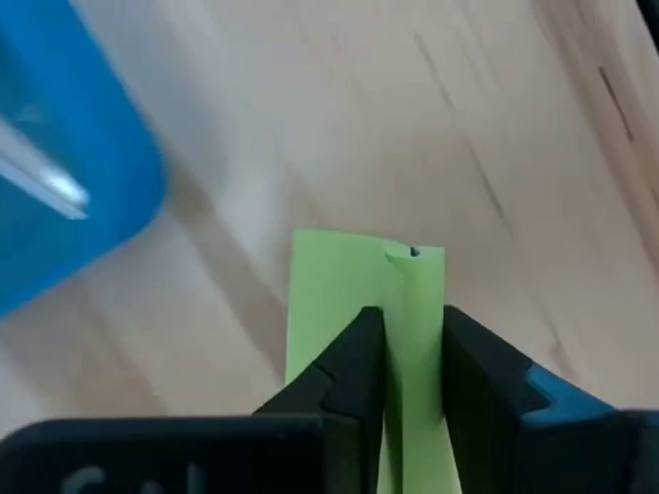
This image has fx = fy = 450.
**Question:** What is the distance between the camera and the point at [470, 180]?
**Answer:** Maybe 12.2cm.

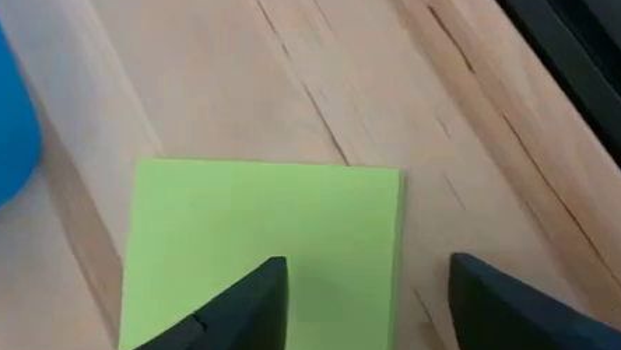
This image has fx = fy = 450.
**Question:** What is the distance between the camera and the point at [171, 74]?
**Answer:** Maybe 13.4cm.

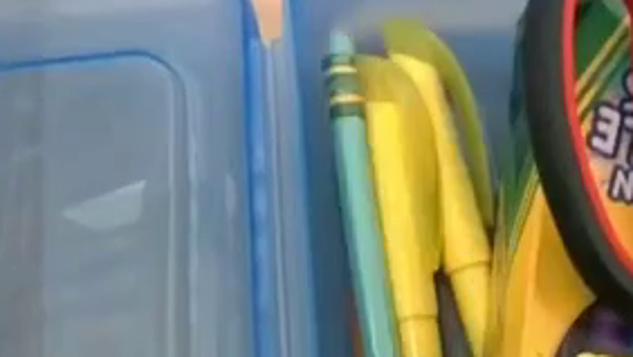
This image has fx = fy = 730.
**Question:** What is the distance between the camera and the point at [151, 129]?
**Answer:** Maybe 18.2cm.

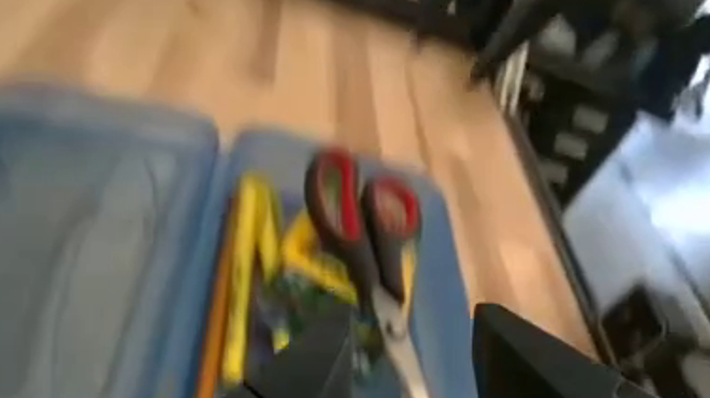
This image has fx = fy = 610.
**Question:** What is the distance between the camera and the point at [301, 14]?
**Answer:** Maybe 63.2cm.

